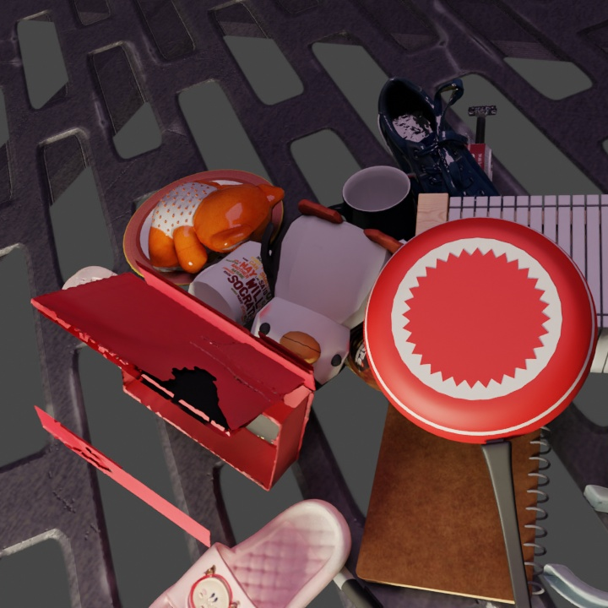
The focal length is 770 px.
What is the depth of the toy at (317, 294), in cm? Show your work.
Endpoints: (389, 236), (319, 387)
Physical size: about 17.5 cm
Apparent size = sqrt((389 - 319)^2 + (387 - 236)^2) = 166 px
Distance from the camera = focal length * physical size / apparent size = 770 * 17.5 / 166 = 81.2 cm
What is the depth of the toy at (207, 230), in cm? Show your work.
Endpoints: (151, 220), (270, 220)
Physical size: about 15.5 cm
Apparent size = 270 - 151 = 119 px
Distance from the camera = focal length * physical size / apparent size = 770 * 15.5 / 119 = 100.3 cm
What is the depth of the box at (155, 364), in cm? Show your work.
Endpoints: (43, 294), (291, 465)
Physical size: about 27.9 cm
Apparent size = sqrt((291 - 43)^2 + (465 - 294)^2) = 301 px
Distance from the camera = focal length * physical size / apparent size = 770 * 27.9 / 301 = 71.4 cm
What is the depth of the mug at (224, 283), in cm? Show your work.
Endpoints: (259, 242), (209, 306)
Physical size: about 9.6 cm
Apparent size = sqrt((259 - 209)^2 + (306 - 242)^2) = 81 px
Distance from the camera = focal length * physical size / apparent size = 770 * 9.6 / 81 = 91.3 cm
